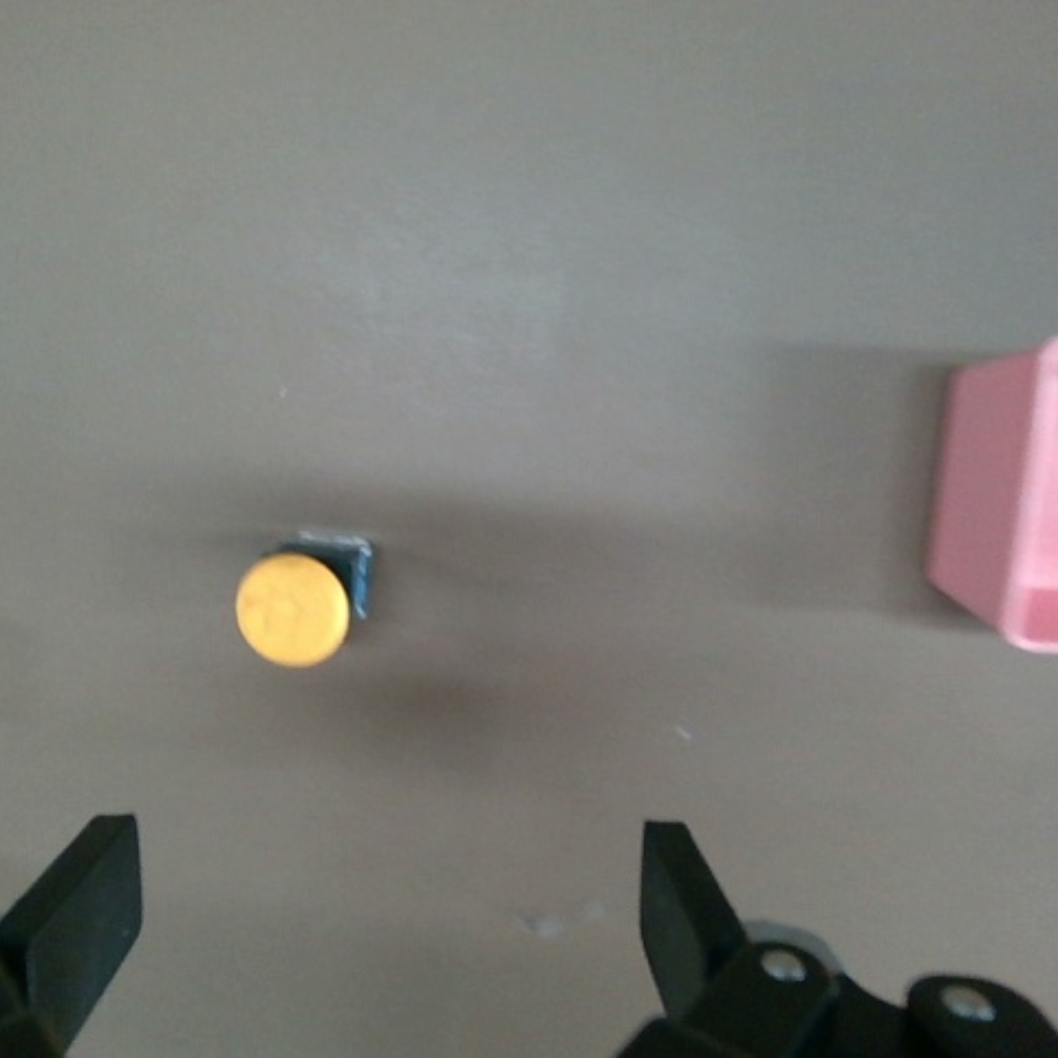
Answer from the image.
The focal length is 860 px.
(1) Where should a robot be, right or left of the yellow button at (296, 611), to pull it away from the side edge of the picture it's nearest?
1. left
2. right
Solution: 2.
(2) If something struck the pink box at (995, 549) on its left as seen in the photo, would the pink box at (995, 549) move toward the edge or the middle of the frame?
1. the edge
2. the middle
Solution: 1.
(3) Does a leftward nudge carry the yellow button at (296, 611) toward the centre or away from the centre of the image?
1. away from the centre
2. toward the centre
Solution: 1.
